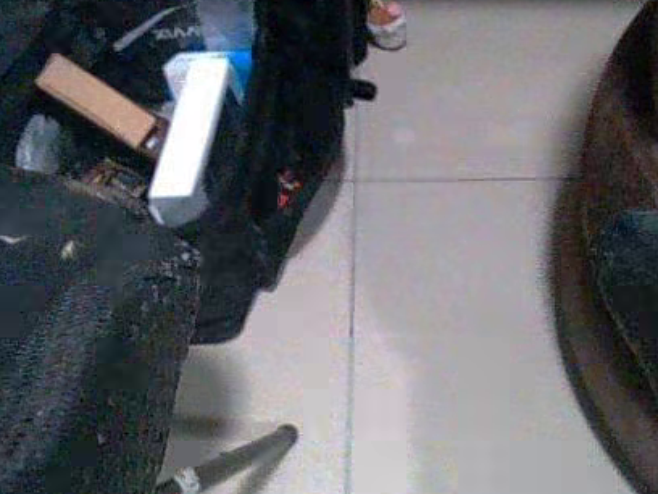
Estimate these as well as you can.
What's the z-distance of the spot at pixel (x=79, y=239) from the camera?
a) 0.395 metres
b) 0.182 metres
a
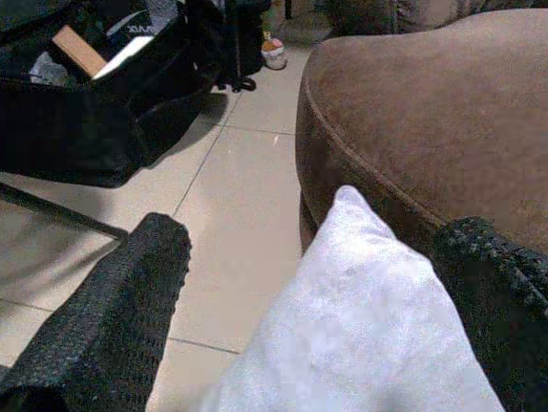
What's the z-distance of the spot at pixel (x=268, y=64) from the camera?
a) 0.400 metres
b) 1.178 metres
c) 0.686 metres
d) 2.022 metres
b
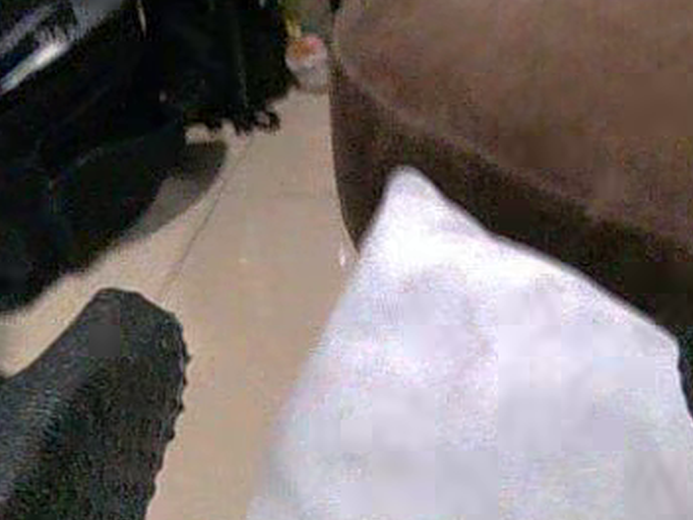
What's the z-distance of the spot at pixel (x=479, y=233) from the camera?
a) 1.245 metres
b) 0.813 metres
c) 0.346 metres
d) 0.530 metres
c
